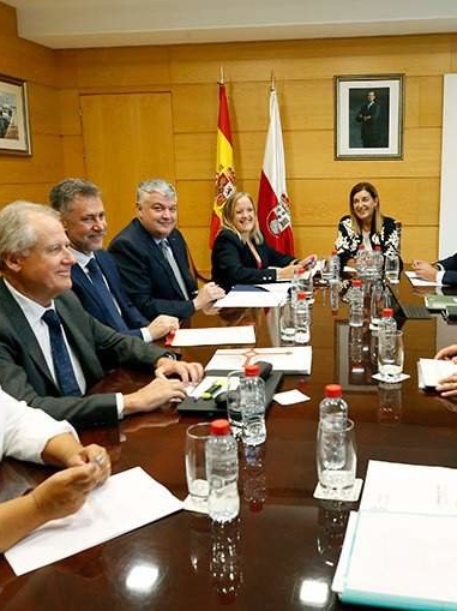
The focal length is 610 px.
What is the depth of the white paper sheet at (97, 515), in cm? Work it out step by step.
Edge pixels: (4, 557), (166, 488)
Physical size: about 33.0 cm
Apparent size = sqrt((166 - 4)^2 + (557 - 488)^2) = 176 px
Distance from the camera = focal length * physical size / apparent size = 610 * 33.0 / 176 = 114.4 cm
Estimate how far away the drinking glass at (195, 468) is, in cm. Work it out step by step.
Edge pixels: (198, 423), (195, 512)
Physical size: about 17.9 cm
Apparent size = sqrt((198 - 195)^2 + (512 - 423)^2) = 89 px
Distance from the camera = focal length * physical size / apparent size = 610 * 17.9 / 89 = 122.7 cm
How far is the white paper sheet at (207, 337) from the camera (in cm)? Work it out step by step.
Edge pixels: (171, 339), (255, 334)
Physical size: about 34.2 cm
Apparent size = sqrt((255 - 171)^2 + (339 - 334)^2) = 84 px
Distance from the camera = focal length * physical size / apparent size = 610 * 34.2 / 84 = 248.4 cm
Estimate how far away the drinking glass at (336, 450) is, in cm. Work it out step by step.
Edge pixels: (336, 421), (336, 493)
Physical size: about 14.5 cm
Apparent size = 493 - 421 = 72 px
Distance from the camera = focal length * physical size / apparent size = 610 * 14.5 / 72 = 122.8 cm
